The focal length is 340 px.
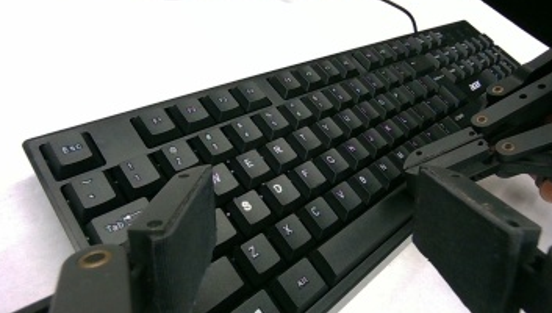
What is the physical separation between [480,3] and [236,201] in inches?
21.12

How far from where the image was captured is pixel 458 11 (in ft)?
1.467

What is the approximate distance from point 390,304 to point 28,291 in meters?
0.154

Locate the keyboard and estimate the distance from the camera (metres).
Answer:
(332, 133), 0.195 metres

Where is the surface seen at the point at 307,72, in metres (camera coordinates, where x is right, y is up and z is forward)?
(0.021, 0.054, 0.221)

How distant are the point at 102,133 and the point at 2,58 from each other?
0.087 metres

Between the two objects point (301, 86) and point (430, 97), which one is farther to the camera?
point (430, 97)

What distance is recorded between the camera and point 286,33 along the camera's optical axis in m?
0.287

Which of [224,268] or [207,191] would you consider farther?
[224,268]

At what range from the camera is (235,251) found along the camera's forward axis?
0.140m

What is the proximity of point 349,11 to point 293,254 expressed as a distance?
0.937ft

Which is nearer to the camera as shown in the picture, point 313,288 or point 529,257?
point 529,257

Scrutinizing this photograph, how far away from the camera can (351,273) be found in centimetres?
15.3

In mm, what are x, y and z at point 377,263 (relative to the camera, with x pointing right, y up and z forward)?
(49, -52, 160)

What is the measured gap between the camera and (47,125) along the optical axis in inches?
6.65

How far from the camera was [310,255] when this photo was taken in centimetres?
15.1

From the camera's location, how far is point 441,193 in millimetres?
83

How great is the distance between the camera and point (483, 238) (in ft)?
0.229
